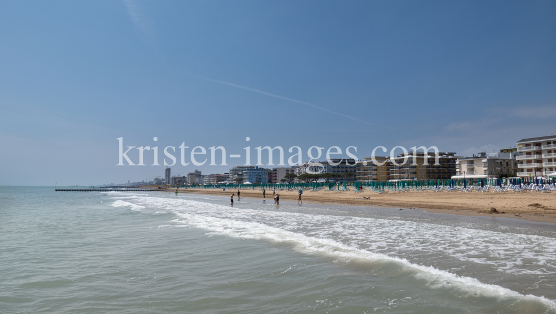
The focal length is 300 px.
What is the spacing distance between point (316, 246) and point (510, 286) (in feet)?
17.3

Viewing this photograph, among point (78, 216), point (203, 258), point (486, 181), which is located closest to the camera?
point (203, 258)

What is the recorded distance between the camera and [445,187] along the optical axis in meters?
50.0

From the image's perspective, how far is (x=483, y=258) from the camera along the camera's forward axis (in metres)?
7.98

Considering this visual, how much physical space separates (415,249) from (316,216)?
11.0 m

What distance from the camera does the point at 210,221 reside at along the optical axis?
17.9 metres

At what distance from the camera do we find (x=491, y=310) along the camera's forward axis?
470 cm

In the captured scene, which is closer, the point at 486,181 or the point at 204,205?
the point at 204,205

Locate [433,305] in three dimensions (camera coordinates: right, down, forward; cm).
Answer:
(260, 248, 495)

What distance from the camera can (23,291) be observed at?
595 cm

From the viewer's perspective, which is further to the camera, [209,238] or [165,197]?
[165,197]

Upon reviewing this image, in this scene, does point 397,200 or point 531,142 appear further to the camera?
point 531,142

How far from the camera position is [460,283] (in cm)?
600

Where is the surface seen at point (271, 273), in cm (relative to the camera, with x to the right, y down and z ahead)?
(-16, 269, 684)

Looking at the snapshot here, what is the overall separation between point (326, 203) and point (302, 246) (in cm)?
2721

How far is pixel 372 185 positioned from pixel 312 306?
69.8 meters

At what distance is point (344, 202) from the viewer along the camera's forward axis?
3581 cm

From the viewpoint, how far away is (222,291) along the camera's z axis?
5719 millimetres

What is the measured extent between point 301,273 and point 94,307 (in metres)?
4.09

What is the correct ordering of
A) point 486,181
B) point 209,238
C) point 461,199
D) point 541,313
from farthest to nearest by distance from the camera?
point 486,181, point 461,199, point 209,238, point 541,313

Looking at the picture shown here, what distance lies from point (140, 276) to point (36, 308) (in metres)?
1.92

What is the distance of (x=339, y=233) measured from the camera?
12.6 meters

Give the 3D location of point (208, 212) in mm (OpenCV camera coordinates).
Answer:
(-5735, 4630, 24500)
